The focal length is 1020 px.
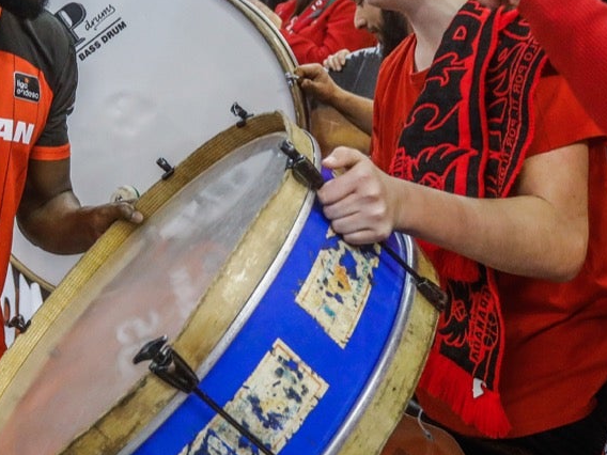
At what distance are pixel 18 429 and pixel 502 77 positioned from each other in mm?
978

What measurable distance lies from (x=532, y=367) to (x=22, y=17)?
48.4 inches

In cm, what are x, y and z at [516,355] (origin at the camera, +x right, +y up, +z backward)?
(38, -23, -182)

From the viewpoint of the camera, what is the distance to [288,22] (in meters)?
5.33

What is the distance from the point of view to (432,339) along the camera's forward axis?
1.52m

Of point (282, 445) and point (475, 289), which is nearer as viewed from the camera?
point (282, 445)

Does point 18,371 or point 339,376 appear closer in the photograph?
point 339,376

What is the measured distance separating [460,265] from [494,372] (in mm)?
207

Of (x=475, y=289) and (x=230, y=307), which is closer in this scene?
(x=230, y=307)

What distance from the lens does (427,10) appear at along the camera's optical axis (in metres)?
2.03

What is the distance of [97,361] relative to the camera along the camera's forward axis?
1750mm

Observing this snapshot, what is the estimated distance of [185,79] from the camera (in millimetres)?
2886

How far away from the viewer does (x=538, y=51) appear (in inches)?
65.4

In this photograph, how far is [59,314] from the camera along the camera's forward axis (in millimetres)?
1845

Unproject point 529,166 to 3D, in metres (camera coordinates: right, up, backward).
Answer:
(0.37, 0.10, -1.65)

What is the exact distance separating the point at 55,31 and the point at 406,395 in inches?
50.0

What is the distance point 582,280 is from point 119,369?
31.4 inches

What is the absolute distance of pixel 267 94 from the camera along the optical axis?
9.04 ft

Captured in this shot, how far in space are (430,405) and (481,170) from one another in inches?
18.4

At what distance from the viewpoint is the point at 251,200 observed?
1.74 metres

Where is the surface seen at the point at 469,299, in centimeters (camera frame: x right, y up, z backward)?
(29, -12, -177)
